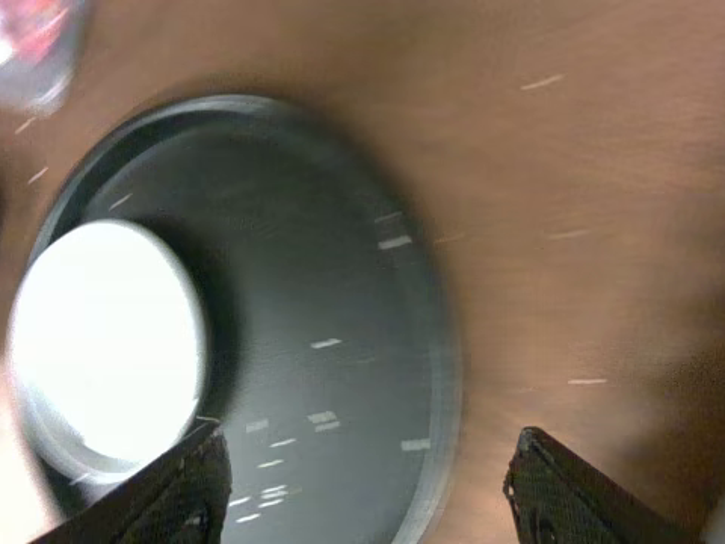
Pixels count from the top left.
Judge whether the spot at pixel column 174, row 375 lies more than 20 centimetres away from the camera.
yep
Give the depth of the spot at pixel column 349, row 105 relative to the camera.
32.0 centimetres
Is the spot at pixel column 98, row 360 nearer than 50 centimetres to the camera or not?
yep
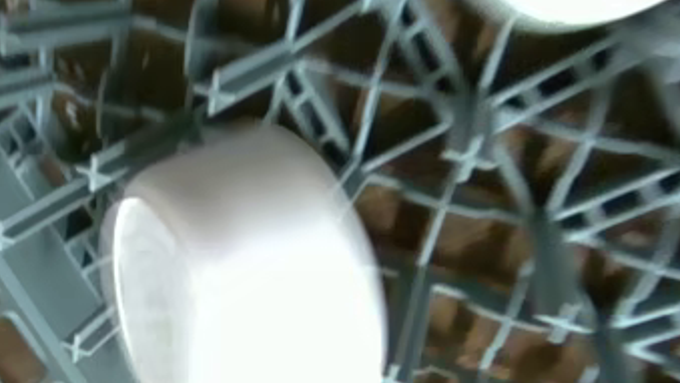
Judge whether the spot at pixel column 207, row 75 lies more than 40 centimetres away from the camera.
nope
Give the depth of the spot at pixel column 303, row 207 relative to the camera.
19.7 centimetres
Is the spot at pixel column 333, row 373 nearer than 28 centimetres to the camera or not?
yep
